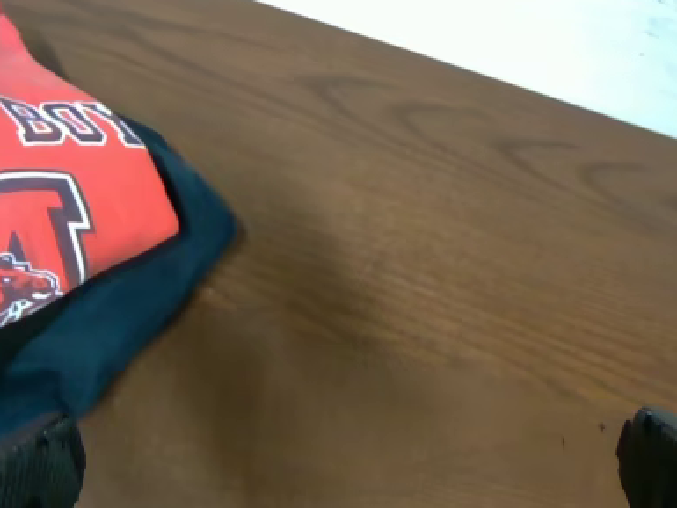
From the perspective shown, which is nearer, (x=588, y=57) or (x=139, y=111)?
(x=139, y=111)

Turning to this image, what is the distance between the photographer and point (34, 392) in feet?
1.026

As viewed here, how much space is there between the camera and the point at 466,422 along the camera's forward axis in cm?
41.0

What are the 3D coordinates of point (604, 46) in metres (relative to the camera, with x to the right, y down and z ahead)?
(0.270, -0.211, 0.565)

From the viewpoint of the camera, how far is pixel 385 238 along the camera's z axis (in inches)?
18.81

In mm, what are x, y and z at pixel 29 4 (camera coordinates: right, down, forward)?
(-286, -231, 526)

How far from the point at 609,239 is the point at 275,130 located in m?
0.330

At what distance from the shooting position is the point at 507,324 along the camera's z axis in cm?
46.1

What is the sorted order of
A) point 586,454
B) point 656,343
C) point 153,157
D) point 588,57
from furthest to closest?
point 588,57, point 656,343, point 586,454, point 153,157

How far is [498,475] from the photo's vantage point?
1.295 feet

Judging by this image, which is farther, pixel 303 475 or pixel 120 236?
pixel 303 475

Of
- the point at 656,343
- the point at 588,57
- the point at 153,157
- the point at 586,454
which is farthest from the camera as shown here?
the point at 588,57

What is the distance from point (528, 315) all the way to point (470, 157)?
0.169m

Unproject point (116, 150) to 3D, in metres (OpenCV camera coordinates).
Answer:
(-0.117, -0.055, 0.303)

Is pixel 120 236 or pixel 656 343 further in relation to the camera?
pixel 656 343

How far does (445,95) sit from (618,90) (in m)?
0.192

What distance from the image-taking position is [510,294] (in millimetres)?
476

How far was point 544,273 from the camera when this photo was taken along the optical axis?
0.497m

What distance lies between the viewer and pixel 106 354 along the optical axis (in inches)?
12.97

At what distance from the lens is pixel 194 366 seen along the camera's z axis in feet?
1.271

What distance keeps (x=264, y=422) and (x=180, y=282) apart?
0.355 feet

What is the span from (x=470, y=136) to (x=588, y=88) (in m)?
0.159

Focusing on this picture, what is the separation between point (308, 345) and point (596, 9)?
425mm
